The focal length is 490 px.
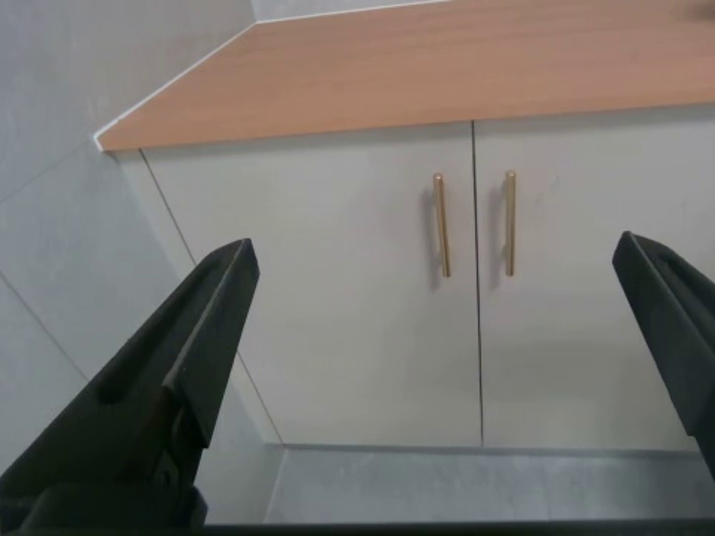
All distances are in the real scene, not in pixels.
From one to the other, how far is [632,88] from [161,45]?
2.097 ft

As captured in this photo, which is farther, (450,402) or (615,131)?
(450,402)

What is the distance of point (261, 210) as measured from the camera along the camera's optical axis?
2.104 ft

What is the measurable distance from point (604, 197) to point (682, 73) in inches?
6.28

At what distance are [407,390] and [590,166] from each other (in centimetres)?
49.3

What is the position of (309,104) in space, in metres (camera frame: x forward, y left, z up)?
(0.590, 0.058, 0.197)

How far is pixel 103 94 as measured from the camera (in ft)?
2.015

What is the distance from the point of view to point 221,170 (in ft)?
2.006

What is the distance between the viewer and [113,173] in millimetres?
627

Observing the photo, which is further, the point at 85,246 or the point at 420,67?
the point at 420,67

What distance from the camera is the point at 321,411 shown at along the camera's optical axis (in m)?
0.915

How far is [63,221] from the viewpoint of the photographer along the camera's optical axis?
55.2cm

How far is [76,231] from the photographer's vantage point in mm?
568

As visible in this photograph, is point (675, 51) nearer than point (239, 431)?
Yes

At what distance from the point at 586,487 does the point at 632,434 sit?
0.158 meters

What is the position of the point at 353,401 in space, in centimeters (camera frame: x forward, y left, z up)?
(88.2, 0.6, -24.5)

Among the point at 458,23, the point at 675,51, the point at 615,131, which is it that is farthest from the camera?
the point at 458,23

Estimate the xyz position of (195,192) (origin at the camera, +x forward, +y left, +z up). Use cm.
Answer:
(63.8, 20.7, 9.6)

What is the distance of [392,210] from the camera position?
2.007ft

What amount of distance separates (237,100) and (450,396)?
58.4 centimetres

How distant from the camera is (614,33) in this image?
651mm

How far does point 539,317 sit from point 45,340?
2.028ft

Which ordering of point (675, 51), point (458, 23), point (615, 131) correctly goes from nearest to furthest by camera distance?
1. point (615, 131)
2. point (675, 51)
3. point (458, 23)
